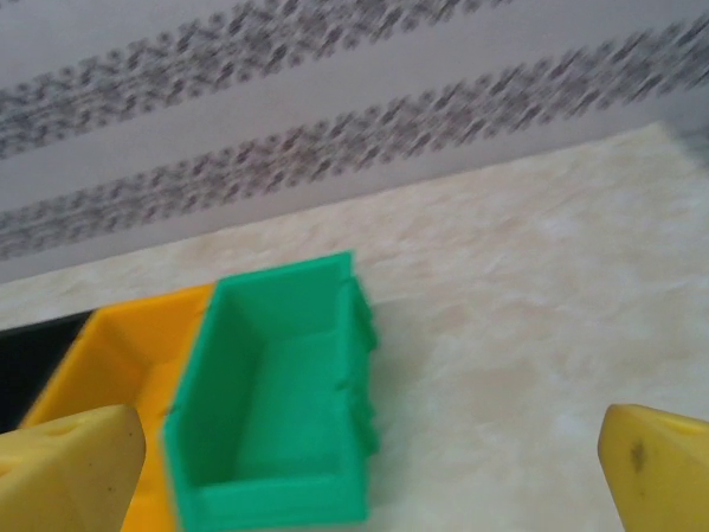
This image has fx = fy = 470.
Query: Is the gripper situated to the left of the green bin at (275, 497)? Answer in JSON.
Result: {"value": false}
Query: With a reach of 70 centimetres from the fingertips, would the gripper be unable to touch the orange-yellow bin at (133, 313) without moving the arm? Answer in JSON.
Result: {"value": false}
Query: Camera-relative depth: does the green bin at (275, 497) move closer or farther to get to the orange-yellow bin at (133, 313)? Answer in JSON.
Result: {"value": "farther"}
Query: Gripper should avoid the green bin at (275, 497). Up or down in the image? Answer in JSON.
Result: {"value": "up"}
